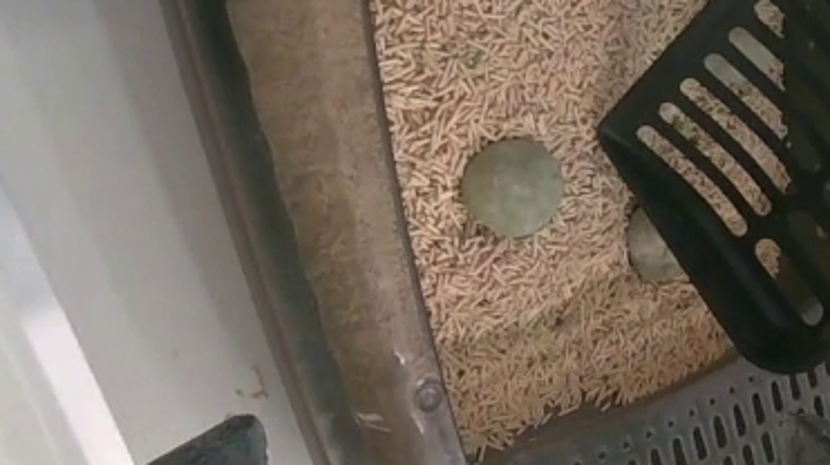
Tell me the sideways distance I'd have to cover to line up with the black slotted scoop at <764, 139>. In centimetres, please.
Right by 7.6 centimetres
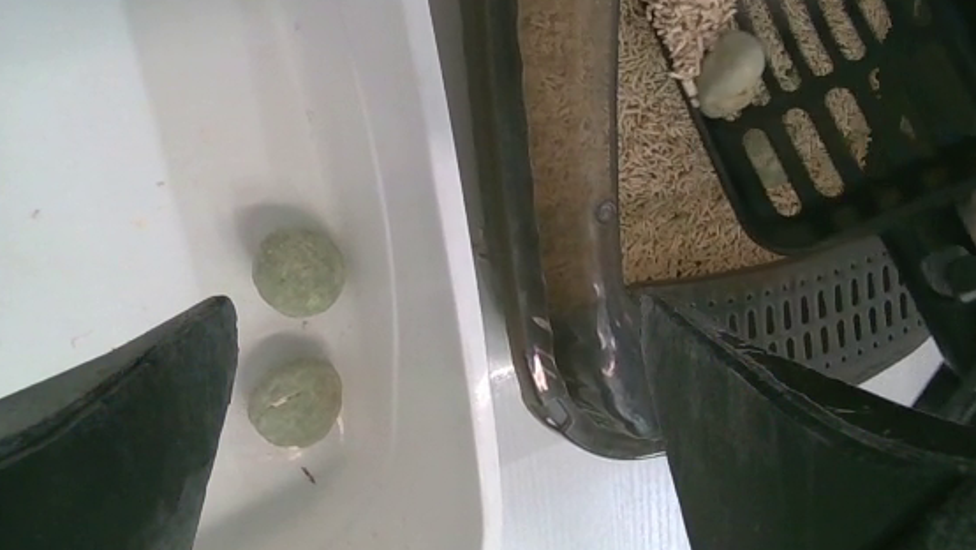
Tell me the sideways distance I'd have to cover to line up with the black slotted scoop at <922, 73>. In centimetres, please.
Right by 15.8 centimetres
